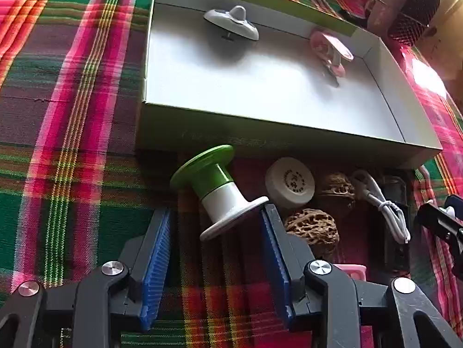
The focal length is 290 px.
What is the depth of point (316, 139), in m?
0.147
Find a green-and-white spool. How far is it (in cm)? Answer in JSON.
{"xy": [214, 184], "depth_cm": 11.8}
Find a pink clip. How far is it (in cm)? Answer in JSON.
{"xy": [331, 52], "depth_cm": 23.3}
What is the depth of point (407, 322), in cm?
4.9
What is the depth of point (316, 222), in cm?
12.3
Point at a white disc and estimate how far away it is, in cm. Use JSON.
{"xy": [289, 182], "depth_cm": 13.7}
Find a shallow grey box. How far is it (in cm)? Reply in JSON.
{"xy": [260, 129], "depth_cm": 13.5}
